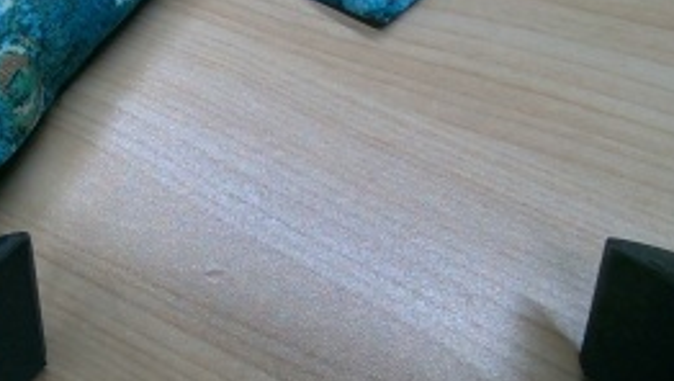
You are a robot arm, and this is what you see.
Q: I'm trying to figure out how much farther back the spot at pixel column 279, row 142 is than the spot at pixel column 590, row 320. Any idea? (in inches)
A: 1.2 inches
Q: 9 inches — is the spot at pixel column 456, row 153 closer than that to the camera?
A: yes
Q: Please identify which of the spot at pixel column 672, row 320 and the spot at pixel column 155, row 140 is nearest the camera.
A: the spot at pixel column 672, row 320
Q: Depth of the spot at pixel column 672, row 374 from the viewer? (in inches)
A: 2.9 inches
Q: At what distance from the camera does the spot at pixel column 181, row 330 appear? (in inches)
A: 3.8 inches
